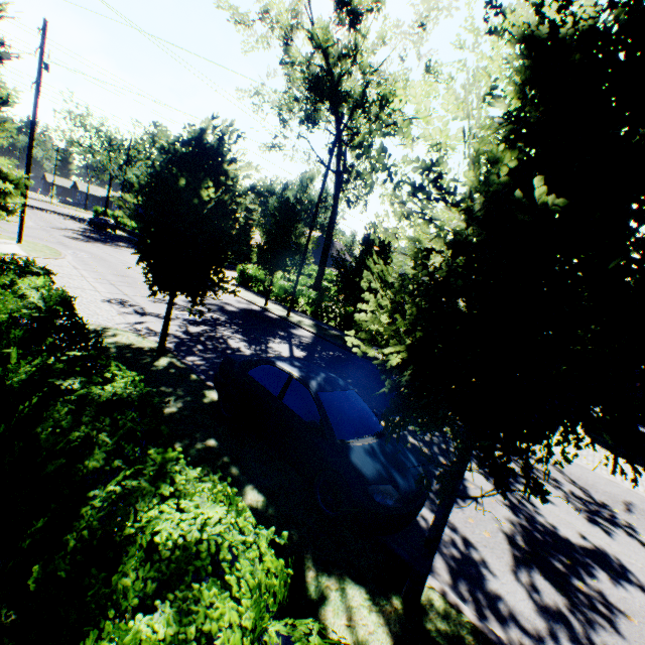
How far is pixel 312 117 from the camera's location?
27500 millimetres

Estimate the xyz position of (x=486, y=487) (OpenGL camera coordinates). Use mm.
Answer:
(3777, -3800, -7438)

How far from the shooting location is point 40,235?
2414 centimetres

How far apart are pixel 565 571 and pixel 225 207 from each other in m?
10.1

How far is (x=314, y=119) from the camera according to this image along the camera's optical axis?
2625cm

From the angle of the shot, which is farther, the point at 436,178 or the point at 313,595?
the point at 313,595

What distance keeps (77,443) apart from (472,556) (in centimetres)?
588

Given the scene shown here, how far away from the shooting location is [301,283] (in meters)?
34.0

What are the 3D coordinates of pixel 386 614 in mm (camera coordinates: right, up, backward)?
(760, -3467, -3832)

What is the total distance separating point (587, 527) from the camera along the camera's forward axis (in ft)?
23.0

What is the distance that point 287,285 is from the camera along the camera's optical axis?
2419 centimetres

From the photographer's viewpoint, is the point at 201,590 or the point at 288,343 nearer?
the point at 201,590

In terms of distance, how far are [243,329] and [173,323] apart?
3054 millimetres

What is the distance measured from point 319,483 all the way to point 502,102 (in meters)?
5.66

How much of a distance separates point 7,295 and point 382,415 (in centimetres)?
668

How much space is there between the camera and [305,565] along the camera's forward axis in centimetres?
414

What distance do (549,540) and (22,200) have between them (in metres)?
25.3

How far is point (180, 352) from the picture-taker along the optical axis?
33.0ft

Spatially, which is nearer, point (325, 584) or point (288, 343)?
point (325, 584)

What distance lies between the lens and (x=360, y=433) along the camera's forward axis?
18.6ft

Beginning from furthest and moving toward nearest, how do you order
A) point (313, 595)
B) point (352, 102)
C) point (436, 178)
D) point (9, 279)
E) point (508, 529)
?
point (352, 102), point (9, 279), point (508, 529), point (313, 595), point (436, 178)

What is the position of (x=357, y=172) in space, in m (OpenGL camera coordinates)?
(0.34, 1.47, -3.18)

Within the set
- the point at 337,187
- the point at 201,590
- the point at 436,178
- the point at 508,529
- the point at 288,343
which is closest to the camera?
the point at 201,590
